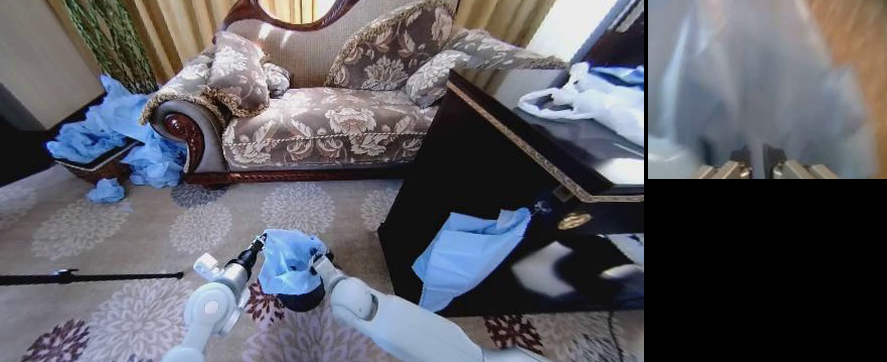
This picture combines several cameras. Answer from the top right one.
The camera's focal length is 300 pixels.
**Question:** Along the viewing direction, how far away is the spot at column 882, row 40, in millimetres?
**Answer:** 776

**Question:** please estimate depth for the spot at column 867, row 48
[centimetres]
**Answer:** 75.1

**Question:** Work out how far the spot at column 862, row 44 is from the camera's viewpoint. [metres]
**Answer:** 0.755

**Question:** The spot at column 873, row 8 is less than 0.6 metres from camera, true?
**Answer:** No

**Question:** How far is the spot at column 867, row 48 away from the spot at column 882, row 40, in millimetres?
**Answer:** 56

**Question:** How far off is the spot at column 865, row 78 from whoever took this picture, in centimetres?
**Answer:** 70.0

